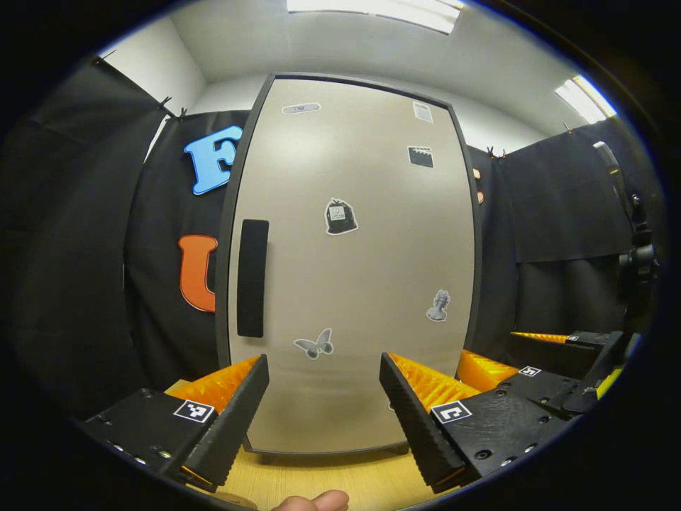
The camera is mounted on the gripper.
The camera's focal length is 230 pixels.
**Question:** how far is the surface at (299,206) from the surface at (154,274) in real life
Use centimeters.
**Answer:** Just about 69.3 cm.

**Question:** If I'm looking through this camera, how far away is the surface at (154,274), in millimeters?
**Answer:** 590 mm or so.

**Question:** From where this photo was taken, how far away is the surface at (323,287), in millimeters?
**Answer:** Roughly 260 mm.

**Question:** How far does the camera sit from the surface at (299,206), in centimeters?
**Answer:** Depth: 26.3 cm.

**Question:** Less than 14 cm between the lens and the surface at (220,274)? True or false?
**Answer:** False.

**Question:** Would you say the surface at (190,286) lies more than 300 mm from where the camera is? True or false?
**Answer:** True.

